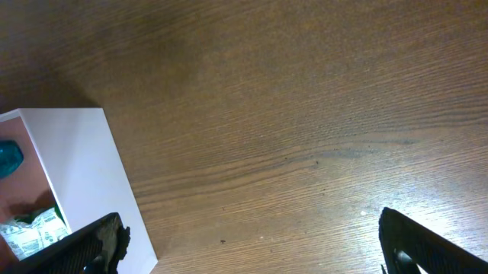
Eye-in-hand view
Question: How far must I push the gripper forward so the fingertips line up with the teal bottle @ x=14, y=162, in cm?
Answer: 17.0

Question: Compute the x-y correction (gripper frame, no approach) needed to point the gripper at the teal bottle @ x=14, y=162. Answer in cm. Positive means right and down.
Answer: (-26.3, 7.3)

